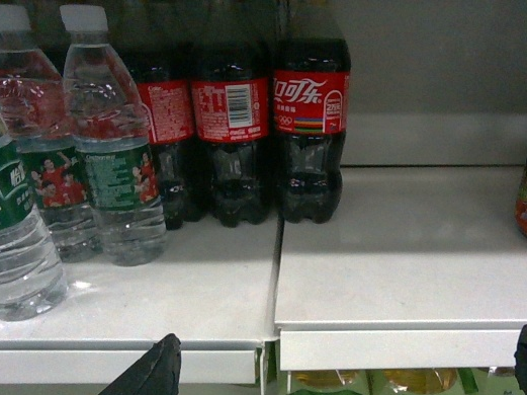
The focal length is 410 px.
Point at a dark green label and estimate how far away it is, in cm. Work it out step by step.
Position in the image: (4, 198)
Edges: (4, 146), (4, 228)
Size in the image = 228 − 146 = 82 px
Real size ≈ 5.8 cm
Distance from the camera = focal length × real size / size in the image = 410 × 5.8 / 82 = 29.0 cm
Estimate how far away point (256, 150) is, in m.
0.421
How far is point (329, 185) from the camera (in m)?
0.438
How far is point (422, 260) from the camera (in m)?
0.388
